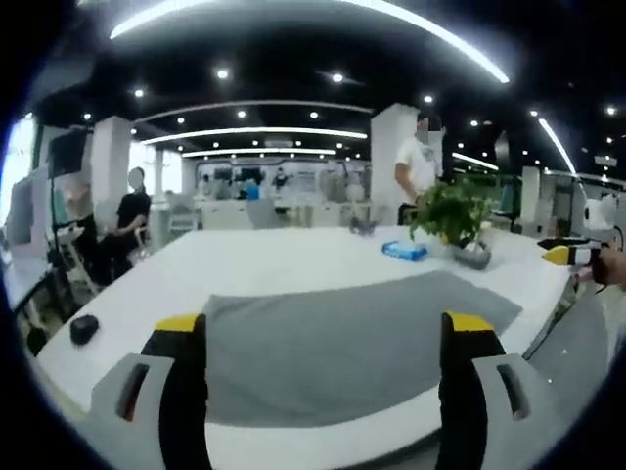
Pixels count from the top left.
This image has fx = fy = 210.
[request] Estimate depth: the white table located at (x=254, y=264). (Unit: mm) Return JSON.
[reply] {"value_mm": 653}
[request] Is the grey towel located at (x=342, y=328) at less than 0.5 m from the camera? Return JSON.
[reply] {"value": true}
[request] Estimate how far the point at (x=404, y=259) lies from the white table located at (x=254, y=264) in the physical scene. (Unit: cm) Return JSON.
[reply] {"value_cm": 53}
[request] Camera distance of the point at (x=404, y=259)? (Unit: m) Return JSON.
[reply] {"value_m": 0.73}
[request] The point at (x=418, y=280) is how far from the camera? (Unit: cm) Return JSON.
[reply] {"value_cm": 55}
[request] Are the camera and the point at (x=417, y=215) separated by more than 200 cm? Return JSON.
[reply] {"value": false}
